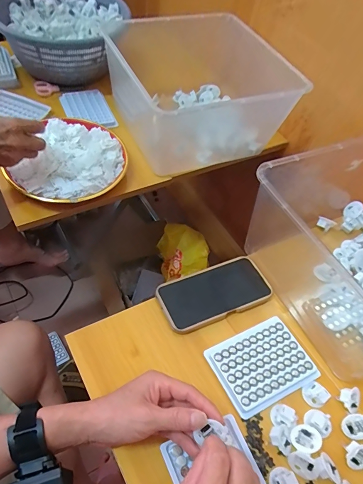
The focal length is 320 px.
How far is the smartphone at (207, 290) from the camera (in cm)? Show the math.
Edge pixels: (164, 313), (262, 274)
True span parallel to the image plane ≈ 16.0 cm
Span in pixels = √((262 - 164)² + (313 - 274)²) = 105 px
Distance = focal length × true span / span in pixels = 320 × 16.0 / 105 = 48.8 cm
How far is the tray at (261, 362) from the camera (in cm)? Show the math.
Edge pixels: (223, 387), (299, 342)
True span parallel to the image plane ≈ 12.0 cm
Span in pixels = √((299 - 223)² + (387 - 342)²) = 88 px
Distance = focal length × true span / span in pixels = 320 × 12.0 / 88 = 43.6 cm
